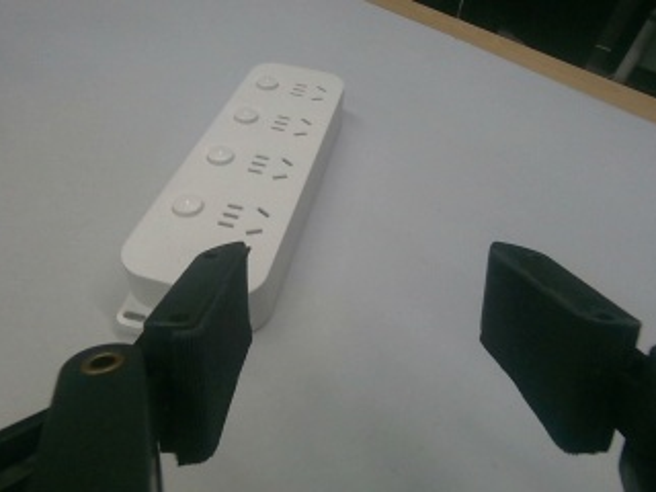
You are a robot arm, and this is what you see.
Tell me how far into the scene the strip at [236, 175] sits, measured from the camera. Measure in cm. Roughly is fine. About 23 cm.
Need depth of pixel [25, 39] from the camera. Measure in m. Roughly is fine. About 0.37 m.
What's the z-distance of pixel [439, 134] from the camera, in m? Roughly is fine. It's roughly 0.34 m from the lens.
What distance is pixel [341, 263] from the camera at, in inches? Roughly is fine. 10 in from the camera.
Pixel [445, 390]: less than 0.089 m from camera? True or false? false
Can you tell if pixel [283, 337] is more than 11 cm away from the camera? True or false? true
